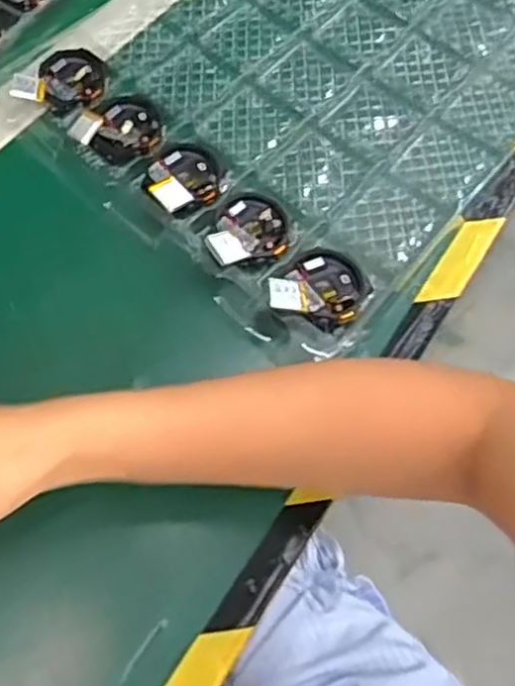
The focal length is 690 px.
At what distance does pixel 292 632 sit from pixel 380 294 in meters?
0.26

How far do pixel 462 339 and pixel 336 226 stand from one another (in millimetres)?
888

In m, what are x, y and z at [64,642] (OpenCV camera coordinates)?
(-0.095, 0.141, 0.352)

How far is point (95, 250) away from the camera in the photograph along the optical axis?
41.6cm

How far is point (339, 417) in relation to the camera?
324 millimetres

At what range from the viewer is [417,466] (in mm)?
334

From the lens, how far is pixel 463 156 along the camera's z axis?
50.2 cm

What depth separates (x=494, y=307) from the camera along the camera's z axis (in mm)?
1356

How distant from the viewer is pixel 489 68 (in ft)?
1.78

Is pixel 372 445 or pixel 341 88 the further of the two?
pixel 341 88

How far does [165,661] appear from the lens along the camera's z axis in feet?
1.18

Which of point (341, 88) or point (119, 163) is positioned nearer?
point (119, 163)

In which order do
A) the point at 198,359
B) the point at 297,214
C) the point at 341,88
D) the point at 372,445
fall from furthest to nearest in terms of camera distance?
the point at 341,88
the point at 297,214
the point at 198,359
the point at 372,445

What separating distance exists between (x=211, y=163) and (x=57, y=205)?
10.9cm

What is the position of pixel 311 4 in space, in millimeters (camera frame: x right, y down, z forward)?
(46, -279, 543)

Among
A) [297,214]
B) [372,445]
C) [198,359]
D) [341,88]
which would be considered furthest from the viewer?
[341,88]

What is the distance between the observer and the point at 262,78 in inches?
19.86

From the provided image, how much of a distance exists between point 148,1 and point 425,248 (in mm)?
293

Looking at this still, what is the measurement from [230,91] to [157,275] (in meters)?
0.17

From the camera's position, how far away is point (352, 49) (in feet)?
1.74

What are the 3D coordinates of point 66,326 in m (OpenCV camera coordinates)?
(-0.111, -0.011, 0.396)

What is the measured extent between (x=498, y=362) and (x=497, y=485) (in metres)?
1.03

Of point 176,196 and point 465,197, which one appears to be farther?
point 465,197
